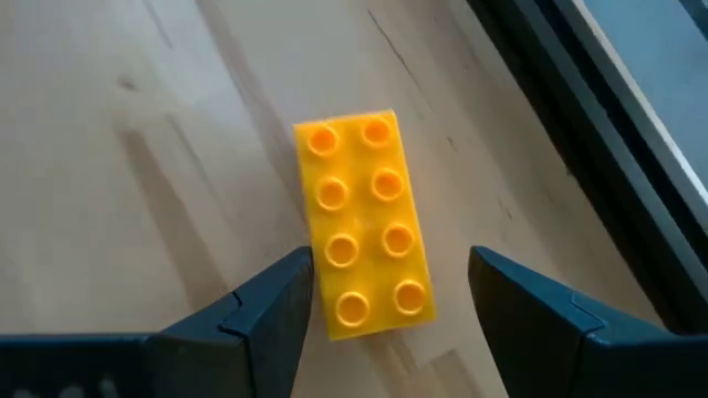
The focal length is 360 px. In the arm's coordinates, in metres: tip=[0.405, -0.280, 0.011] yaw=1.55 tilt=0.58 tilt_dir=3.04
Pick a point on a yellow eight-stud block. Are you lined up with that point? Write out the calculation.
Yellow eight-stud block: at (365, 221)
Where the gripper would land: (395, 260)
Offset right in the image ≈ -0.009 m
Offset up in the image ≈ 0.010 m
Image right, in the arm's axes = (cos(yaw), sin(yaw)) = (cos(1.55), sin(1.55)) = (0.021, 1.000)
Image up, in the arm's axes = (-sin(yaw), cos(yaw)) = (-1.000, 0.021)
Move = offset right * image right + offset up * image up = -0.009 * (0.021, 1.000) + 0.010 * (-1.000, 0.021) = (-0.010, -0.009) m
New position = tip + move = (0.405, -0.280) + (-0.010, -0.009) = (0.395, -0.289) m
Distance to move = sqrt((-0.010)^2 + (-0.009)^2) = 0.013 m
Lined up (within 0.02 m)? 0.013 < 0.02, so yes
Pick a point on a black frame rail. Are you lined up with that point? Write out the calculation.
Black frame rail: at (585, 100)
Where the gripper would land: (395, 260)
Offset right in the image ≈ 0.069 m
Offset up in the image ≈ 0.056 m
Image right, in the arm's axes = (cos(yaw), sin(yaw)) = (cos(1.55), sin(1.55)) = (0.021, 1.000)
Image up, in the arm's axes = (-sin(yaw), cos(yaw)) = (-1.000, 0.021)
Move = offset right * image right + offset up * image up = 0.069 * (0.021, 1.000) + 0.056 * (-1.000, 0.021) = (-0.055, 0.070) m
New position = tip + move = (0.405, -0.280) + (-0.055, 0.070) = (0.350, -0.210) m
Distance to move = sqrt((-0.055)^2 + 0.070^2) = 0.089 m
Lined up (within 0.02 m)? 0.089 >= 0.02, so no
